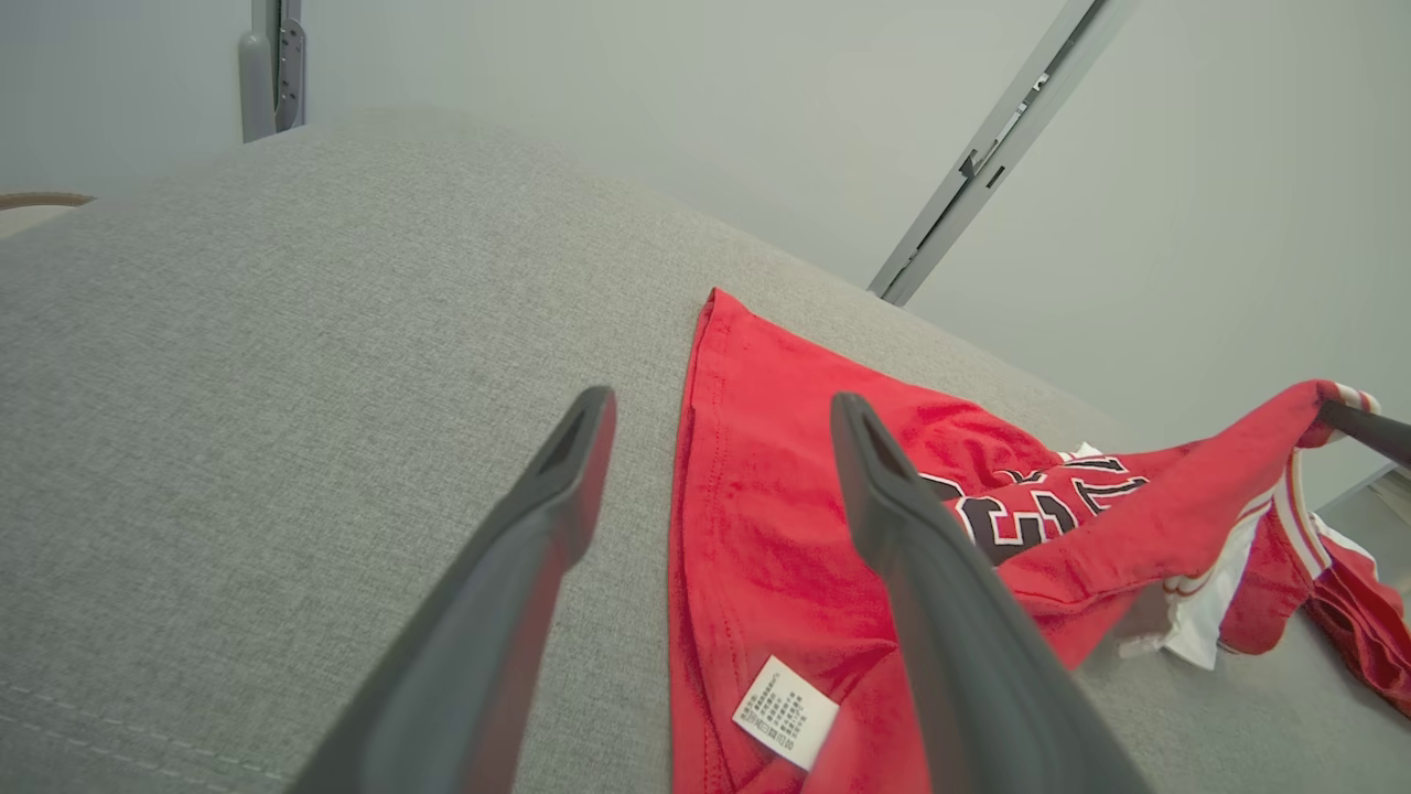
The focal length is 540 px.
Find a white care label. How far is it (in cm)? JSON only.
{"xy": [786, 712], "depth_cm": 19.7}
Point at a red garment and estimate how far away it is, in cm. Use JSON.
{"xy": [776, 593], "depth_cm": 22.4}
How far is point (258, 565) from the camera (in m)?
0.167
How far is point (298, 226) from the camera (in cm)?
27.2
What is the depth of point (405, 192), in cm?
33.1
